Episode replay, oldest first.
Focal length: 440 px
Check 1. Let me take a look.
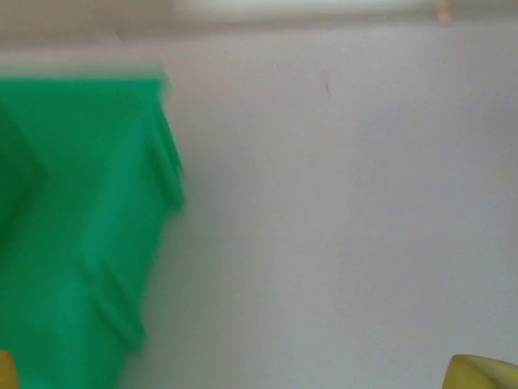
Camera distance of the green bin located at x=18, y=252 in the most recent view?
25.9 cm or so.
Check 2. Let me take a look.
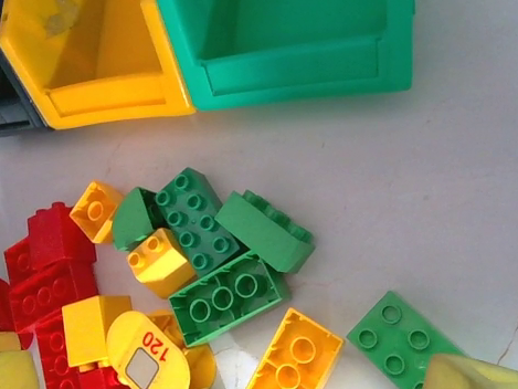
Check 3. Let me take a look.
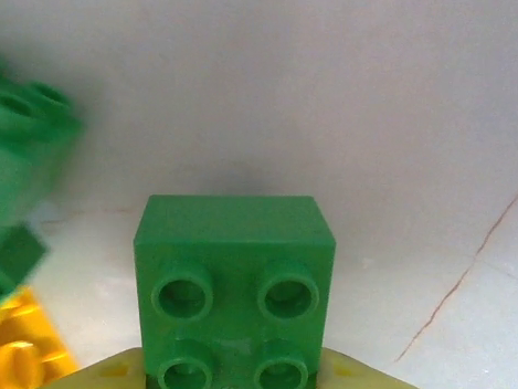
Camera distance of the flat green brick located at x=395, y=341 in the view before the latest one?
About 20.4 cm.
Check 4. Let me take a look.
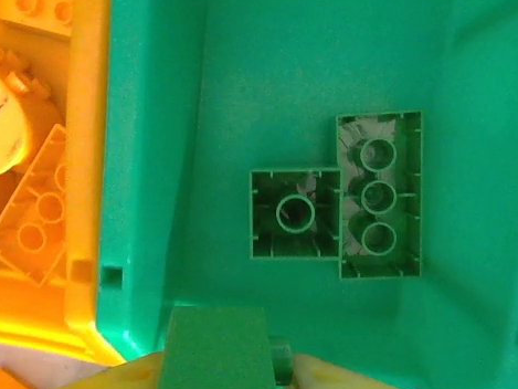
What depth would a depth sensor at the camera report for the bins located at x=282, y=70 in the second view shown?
The depth is 23.3 cm.
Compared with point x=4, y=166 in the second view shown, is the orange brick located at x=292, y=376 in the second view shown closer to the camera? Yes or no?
yes
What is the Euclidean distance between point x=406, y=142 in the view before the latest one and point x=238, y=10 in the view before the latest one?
Roughly 4.8 cm.
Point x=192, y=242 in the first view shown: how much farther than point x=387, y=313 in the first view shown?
Point x=192, y=242 in the first view shown sits 3.6 cm further back.
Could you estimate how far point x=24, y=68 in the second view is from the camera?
Roughly 27.7 cm from the viewpoint.
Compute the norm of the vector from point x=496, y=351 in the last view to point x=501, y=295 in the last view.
About 1.5 cm.
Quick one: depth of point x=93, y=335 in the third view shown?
It's about 11.5 cm away.
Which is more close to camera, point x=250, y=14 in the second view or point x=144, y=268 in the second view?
Point x=144, y=268 in the second view, it seems.
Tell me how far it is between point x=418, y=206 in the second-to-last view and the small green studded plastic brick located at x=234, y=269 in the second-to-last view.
~5.9 cm
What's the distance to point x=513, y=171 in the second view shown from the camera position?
It's 21.9 cm away.
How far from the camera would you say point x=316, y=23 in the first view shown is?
That's 39.3 cm.
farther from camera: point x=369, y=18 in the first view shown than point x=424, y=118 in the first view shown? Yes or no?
yes
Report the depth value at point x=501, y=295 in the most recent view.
12.1 cm from the camera.
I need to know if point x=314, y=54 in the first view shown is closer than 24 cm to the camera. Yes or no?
no
